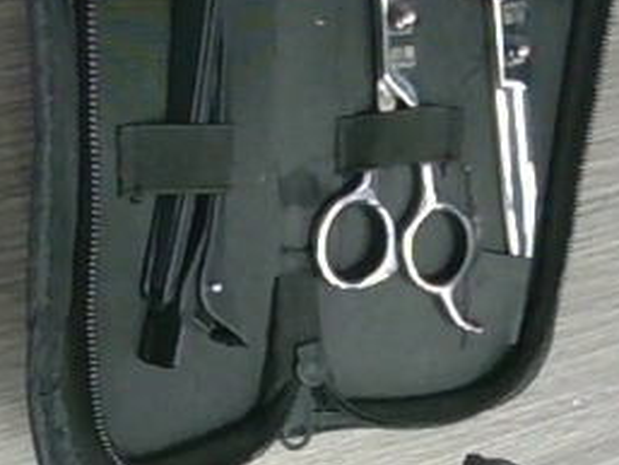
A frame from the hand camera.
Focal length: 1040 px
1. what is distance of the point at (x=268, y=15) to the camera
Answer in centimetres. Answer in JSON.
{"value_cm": 27.8}
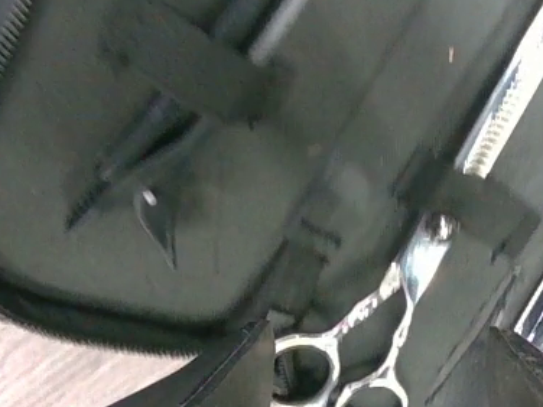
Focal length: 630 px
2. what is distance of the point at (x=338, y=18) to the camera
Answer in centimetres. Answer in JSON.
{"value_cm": 16.4}
